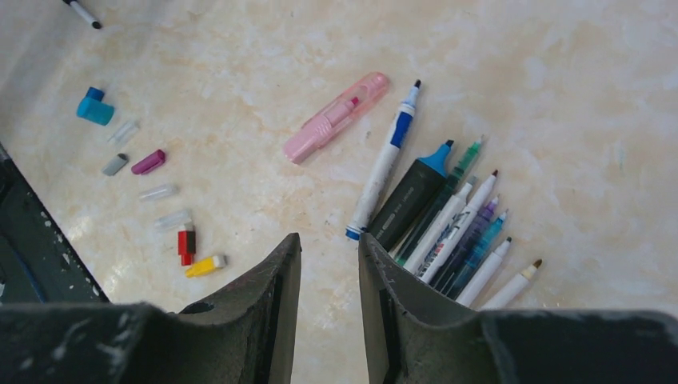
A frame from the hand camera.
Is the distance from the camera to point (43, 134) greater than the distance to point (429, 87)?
yes
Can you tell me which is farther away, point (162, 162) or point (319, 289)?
point (162, 162)
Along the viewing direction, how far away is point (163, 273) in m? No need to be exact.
0.35
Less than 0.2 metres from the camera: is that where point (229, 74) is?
no
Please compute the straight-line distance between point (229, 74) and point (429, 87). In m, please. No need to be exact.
0.21
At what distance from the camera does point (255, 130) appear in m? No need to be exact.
0.34
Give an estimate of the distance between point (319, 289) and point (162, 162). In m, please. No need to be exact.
0.23
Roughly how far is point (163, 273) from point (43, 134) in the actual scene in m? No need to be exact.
0.29
